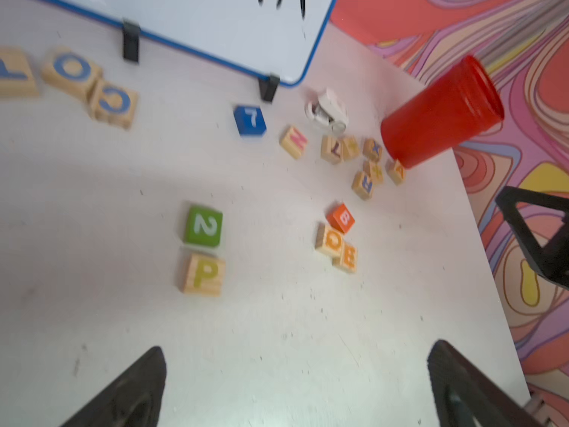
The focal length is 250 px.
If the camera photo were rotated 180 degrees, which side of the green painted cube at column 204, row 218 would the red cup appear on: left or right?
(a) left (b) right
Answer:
(a) left
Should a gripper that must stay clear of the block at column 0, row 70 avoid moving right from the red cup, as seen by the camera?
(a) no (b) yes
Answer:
(a) no
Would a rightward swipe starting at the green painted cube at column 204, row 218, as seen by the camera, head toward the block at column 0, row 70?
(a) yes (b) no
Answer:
(b) no
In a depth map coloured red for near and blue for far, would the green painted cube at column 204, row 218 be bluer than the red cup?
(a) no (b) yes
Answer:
(a) no
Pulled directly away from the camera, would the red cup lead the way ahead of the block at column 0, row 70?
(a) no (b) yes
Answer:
(b) yes
